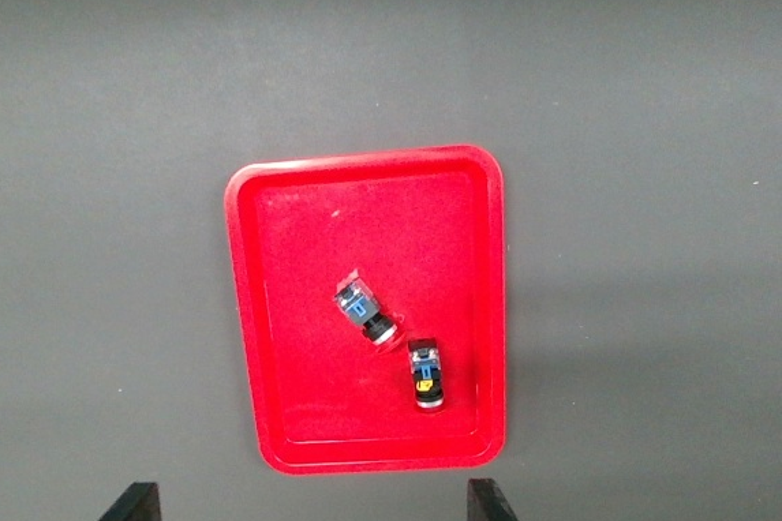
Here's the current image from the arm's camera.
Q: How wide does the red tray measure (mm)?
A: ~264 millimeters
